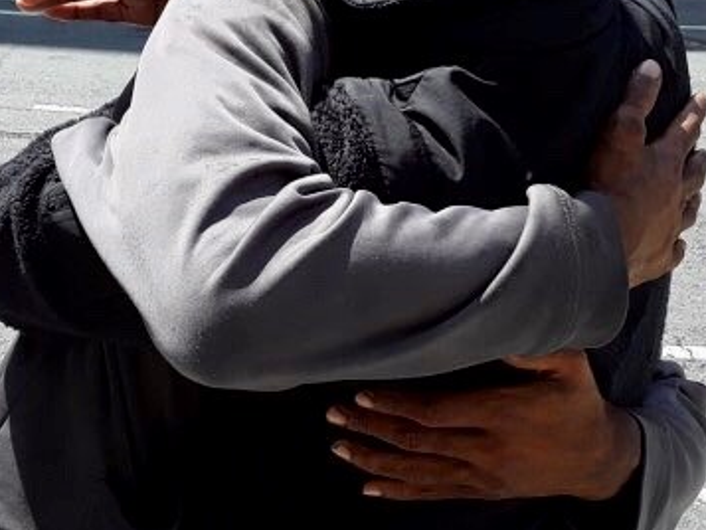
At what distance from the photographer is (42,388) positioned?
1.32 metres

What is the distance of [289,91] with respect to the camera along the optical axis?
1.15 metres

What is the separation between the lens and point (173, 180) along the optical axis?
3.52 ft

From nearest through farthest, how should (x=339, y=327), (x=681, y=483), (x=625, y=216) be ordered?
(x=339, y=327), (x=625, y=216), (x=681, y=483)

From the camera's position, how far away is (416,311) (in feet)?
3.53

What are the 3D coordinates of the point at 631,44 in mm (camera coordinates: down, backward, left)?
(-212, -1367, -268)

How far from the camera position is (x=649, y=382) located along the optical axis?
1.60m

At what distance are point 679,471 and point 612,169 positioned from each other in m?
0.39

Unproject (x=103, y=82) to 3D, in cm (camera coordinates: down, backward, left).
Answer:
(-116, -890, 158)

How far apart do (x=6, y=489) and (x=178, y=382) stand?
198 mm

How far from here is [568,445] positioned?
4.39 feet

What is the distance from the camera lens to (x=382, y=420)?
4.12 feet

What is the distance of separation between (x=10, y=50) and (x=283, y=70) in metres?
9.11

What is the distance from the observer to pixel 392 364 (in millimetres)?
1089

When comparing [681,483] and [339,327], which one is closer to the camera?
[339,327]

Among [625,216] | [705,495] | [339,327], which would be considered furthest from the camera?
[705,495]

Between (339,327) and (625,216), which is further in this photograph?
(625,216)

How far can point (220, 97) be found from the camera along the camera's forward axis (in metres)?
1.10

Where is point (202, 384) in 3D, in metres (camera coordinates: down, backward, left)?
(0.10, -1.19, 0.13)

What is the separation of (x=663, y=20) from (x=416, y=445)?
54cm

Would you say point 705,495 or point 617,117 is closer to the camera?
point 617,117

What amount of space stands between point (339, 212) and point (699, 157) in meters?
0.55

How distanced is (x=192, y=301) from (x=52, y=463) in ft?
1.11
